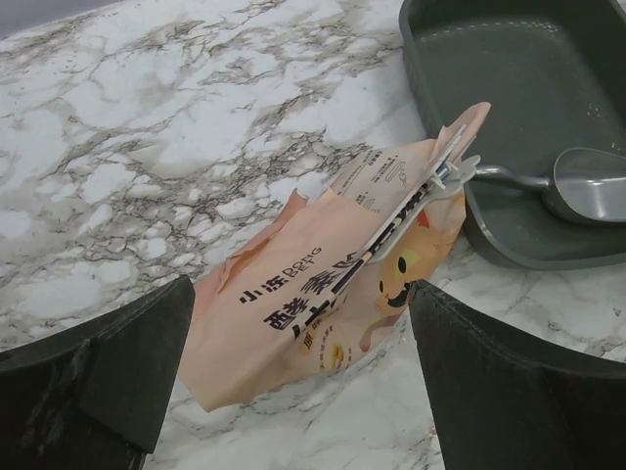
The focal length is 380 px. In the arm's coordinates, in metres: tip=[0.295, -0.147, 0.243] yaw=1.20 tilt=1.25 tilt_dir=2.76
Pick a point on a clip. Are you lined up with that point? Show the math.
Clip: pixel (430, 191)
Where the gripper would land if lowered vertically: (300, 312)
Gap right in the picture: about 0.078 m
Gap up in the picture: about 0.074 m
Picture right, in the arm's axes = (cos(yaw), sin(yaw)) = (cos(1.20), sin(1.20)) = (0.362, 0.932)
Picture up, in the arm's axes = (-sin(yaw), cos(yaw)) = (-0.932, 0.362)
Move = gap right * picture right + gap up * picture up = 0.078 * (0.362, 0.932) + 0.074 * (-0.932, 0.362) = (-0.041, 0.099) m
Target = tip + move = (0.295, -0.147) + (-0.041, 0.099) = (0.254, -0.048) m
Length of the move = sqrt((-0.041)^2 + 0.099^2) = 0.107 m
Lined up (within 0.02 m)? 0.107 >= 0.02, so no
